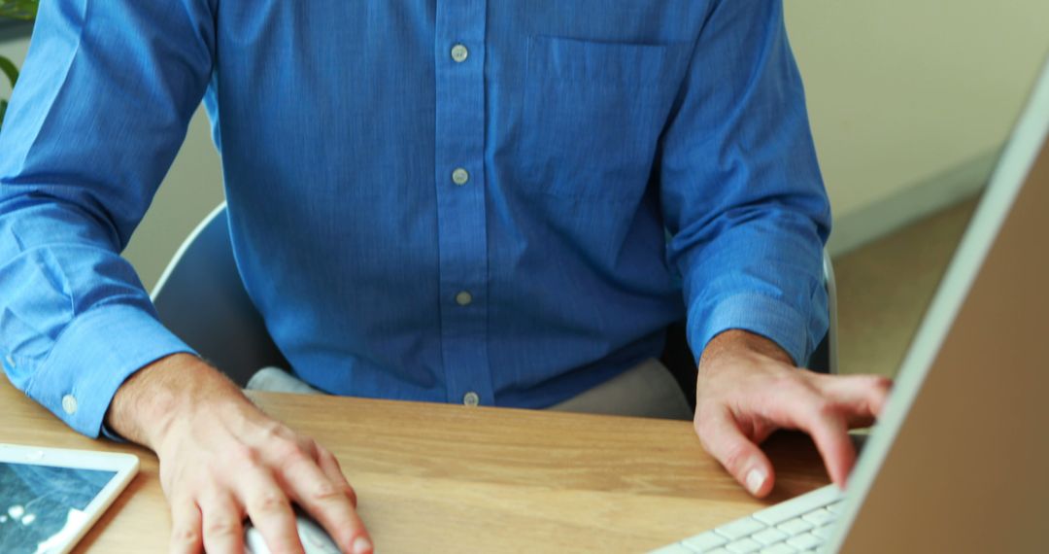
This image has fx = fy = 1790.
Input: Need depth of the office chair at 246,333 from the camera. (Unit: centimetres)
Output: The camera sees the office chair at 246,333 at a depth of 154.7 centimetres.
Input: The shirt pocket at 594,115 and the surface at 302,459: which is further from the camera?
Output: Of the shirt pocket at 594,115 and the surface at 302,459, the one with the larger depth is the shirt pocket at 594,115.
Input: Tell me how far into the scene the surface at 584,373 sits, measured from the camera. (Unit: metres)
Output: The camera is separated from the surface at 584,373 by 1.542 metres.
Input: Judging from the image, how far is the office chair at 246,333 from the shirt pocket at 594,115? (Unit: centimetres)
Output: The Euclidean distance from the office chair at 246,333 to the shirt pocket at 594,115 measures 35.9 centimetres.
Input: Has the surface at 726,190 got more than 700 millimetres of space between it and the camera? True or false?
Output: true
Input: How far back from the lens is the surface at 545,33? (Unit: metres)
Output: The distance between the lens and the surface at 545,33 is 1.439 metres.
